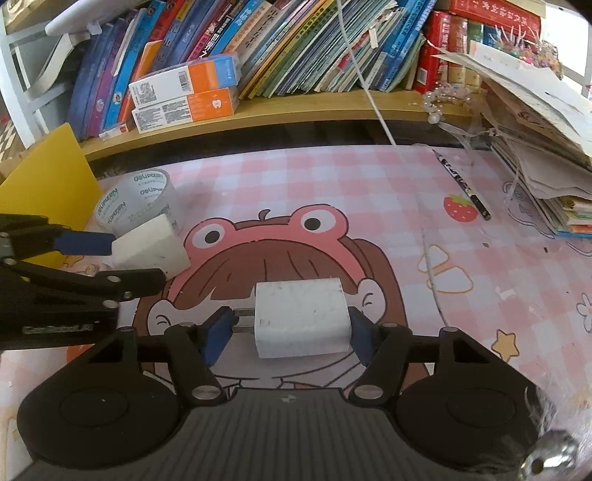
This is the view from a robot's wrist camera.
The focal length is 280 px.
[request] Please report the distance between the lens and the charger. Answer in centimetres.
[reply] 13.1
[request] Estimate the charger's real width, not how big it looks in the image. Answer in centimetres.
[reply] 4.7
